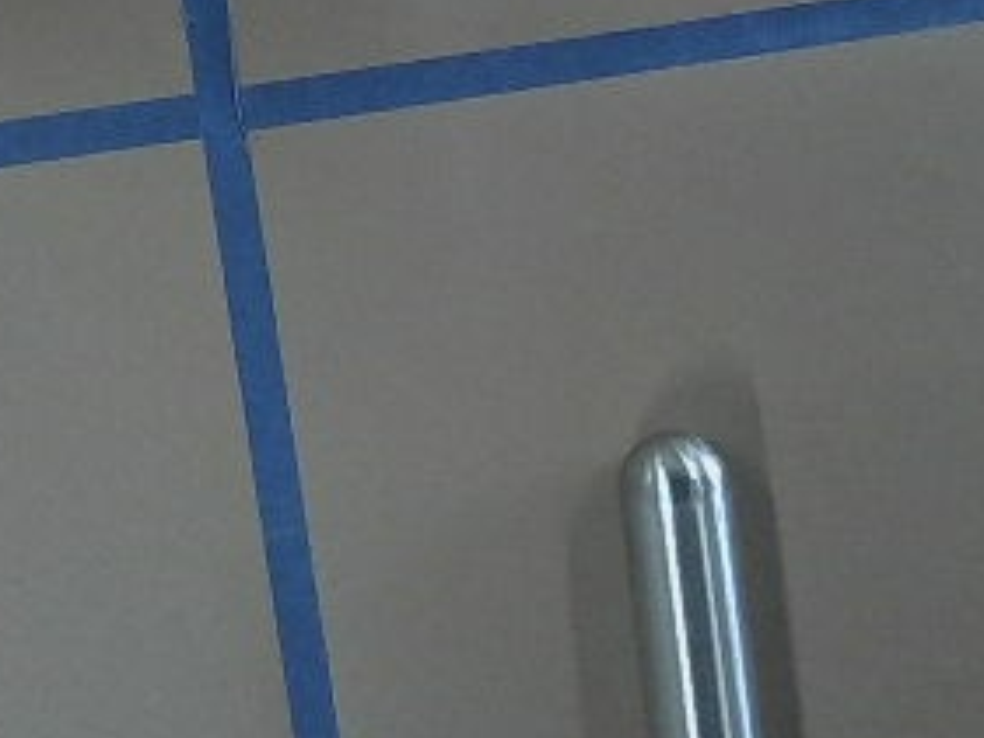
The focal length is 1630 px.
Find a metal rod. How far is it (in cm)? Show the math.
Location: (681, 522)
Edge pixels: (652, 722), (753, 710)
Size in pixels = sqrt((753 - 652)**2 + (722 - 710)**2) = 102 px
Actual size ~ 2.2 cm
Distance from the camera = focal length * actual size / size in pixels = 1630 * 2.2 / 102 = 35.2 cm
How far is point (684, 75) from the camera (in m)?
0.359
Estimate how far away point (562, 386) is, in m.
0.359
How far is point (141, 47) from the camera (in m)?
0.351
